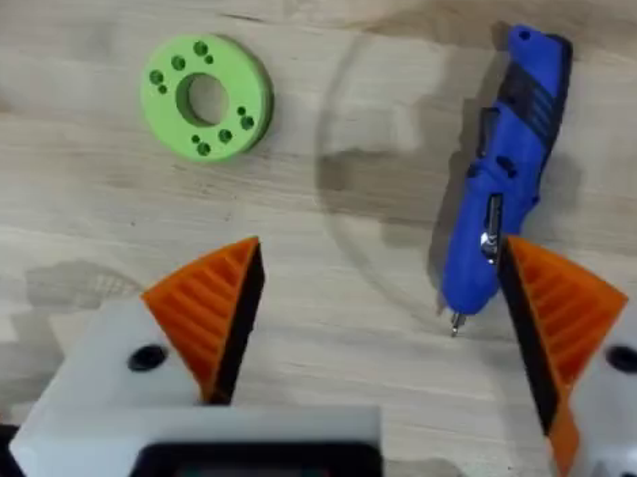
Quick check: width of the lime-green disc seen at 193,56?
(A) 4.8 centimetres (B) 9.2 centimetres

(B) 9.2 centimetres

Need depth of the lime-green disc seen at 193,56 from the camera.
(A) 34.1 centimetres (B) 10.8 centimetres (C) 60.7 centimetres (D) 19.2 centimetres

(A) 34.1 centimetres

